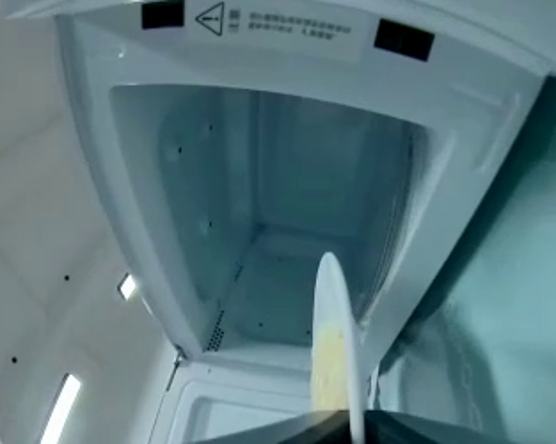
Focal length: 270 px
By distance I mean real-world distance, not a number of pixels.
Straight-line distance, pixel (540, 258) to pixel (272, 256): thirty-nine centimetres.
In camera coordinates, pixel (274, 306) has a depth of thirty-seven centimetres.
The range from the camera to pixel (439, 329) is seventeen centimetres.
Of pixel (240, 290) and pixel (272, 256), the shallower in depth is pixel (240, 290).
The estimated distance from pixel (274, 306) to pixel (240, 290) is five centimetres.
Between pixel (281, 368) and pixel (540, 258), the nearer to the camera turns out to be pixel (540, 258).
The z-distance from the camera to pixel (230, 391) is twenty-eight centimetres.
